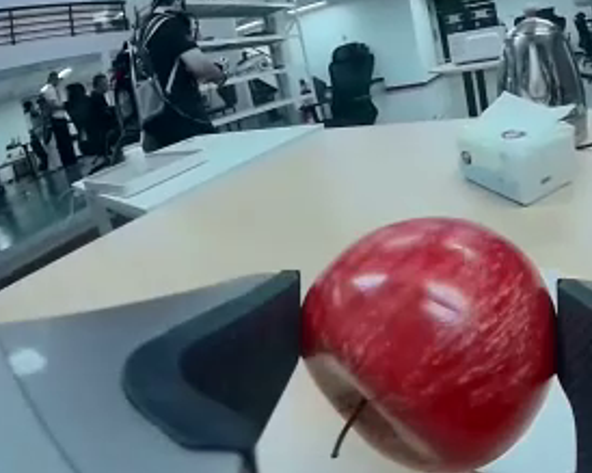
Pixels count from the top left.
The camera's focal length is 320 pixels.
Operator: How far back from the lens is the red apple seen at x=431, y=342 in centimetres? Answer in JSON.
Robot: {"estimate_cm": 7.4}
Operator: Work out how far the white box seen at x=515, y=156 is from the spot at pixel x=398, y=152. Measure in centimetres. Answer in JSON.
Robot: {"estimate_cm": 32.5}
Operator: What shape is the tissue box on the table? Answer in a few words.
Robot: Roughly a cube
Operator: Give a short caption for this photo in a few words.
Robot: Robot gripper grasping a red fruit
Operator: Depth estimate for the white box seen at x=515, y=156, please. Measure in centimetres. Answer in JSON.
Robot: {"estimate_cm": 28.0}
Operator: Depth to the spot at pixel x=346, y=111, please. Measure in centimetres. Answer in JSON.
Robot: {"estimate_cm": 273.7}
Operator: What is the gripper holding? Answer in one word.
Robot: Apple
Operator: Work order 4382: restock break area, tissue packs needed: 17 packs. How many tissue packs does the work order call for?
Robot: The work order calls for 17 packs of tissues.
